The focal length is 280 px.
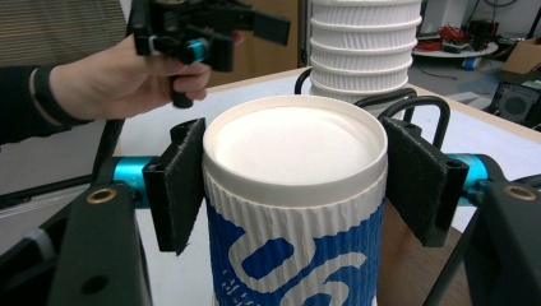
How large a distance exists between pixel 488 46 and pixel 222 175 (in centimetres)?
336.5

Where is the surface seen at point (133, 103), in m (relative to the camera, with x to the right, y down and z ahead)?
(-0.143, -0.051, 0.289)

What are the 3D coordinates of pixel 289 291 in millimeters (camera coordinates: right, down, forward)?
(6, 42, 83)

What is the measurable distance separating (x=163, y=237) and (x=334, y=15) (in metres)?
0.172

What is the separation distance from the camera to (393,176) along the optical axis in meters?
0.097

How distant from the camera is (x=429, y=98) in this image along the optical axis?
18.6 centimetres

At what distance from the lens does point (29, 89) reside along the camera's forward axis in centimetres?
25.8

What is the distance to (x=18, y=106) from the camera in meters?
0.263

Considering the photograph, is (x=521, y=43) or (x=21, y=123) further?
(x=521, y=43)

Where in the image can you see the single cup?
(296, 191)

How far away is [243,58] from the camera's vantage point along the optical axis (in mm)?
1897

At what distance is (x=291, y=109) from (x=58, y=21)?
2.644 m

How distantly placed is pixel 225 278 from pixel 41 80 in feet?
0.922

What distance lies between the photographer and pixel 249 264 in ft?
0.272

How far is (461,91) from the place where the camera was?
2.074 m

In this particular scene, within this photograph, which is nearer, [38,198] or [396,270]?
[396,270]

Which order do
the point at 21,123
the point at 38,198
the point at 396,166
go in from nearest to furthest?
the point at 396,166
the point at 21,123
the point at 38,198

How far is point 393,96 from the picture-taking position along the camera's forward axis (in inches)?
7.95
